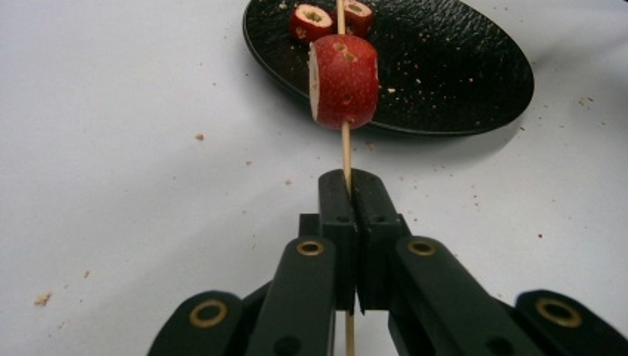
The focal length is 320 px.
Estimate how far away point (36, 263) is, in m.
0.127
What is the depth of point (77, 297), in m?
0.122
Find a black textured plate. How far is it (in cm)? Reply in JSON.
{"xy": [456, 77], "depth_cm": 23.2}
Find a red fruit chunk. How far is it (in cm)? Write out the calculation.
Location: (342, 55)
Edges: (344, 36), (344, 120)
Size in pixels = 120 - 36 = 84 px
Actual size ≈ 2.5 cm
Depth = focal length × actual size / size in pixels = 320 × 2.5 / 84 = 9.5 cm
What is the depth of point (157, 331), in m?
0.118
